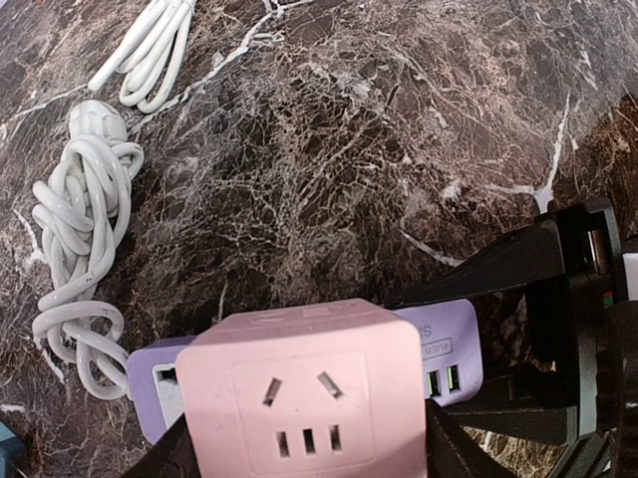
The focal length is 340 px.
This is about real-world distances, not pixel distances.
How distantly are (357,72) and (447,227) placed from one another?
10.9 cm

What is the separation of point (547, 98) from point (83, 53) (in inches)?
14.06

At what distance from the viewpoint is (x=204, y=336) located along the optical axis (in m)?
0.089

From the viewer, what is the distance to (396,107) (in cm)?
18.9

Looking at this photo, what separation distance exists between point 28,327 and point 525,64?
0.399 meters

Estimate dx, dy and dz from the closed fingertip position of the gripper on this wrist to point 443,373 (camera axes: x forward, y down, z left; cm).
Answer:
(4.0, 0.4, -5.5)

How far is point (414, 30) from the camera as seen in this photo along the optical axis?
0.654 ft

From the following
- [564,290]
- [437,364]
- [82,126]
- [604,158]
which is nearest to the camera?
[564,290]

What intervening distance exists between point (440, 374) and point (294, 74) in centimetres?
18.4

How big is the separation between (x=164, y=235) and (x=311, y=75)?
0.423 feet

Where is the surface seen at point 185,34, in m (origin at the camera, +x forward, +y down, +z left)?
(0.181, -0.132, 0.080)

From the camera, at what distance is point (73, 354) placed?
0.154 metres

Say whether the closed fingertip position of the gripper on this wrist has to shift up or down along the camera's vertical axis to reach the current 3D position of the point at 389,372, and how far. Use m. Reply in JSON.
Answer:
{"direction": "up", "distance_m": 0.022}

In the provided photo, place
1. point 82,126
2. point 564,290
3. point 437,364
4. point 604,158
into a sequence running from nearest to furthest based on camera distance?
point 564,290
point 437,364
point 82,126
point 604,158

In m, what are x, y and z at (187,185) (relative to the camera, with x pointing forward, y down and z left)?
(0.183, -0.031, 0.069)

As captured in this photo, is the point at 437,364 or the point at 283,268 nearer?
the point at 437,364

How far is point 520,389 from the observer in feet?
0.411

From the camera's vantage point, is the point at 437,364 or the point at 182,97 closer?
the point at 437,364

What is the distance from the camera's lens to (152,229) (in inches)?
7.07

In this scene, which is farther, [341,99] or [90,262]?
[341,99]

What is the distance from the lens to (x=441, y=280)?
0.129 meters

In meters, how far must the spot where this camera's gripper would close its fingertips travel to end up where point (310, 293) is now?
0.085

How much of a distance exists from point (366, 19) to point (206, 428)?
246 mm

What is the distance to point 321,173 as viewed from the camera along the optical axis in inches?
7.21

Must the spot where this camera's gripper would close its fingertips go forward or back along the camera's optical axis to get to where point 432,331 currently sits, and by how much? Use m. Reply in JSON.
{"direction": "forward", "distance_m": 0.042}

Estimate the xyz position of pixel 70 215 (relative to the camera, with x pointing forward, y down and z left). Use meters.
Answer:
(0.134, -0.012, 0.113)

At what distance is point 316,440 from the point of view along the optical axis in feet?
0.241
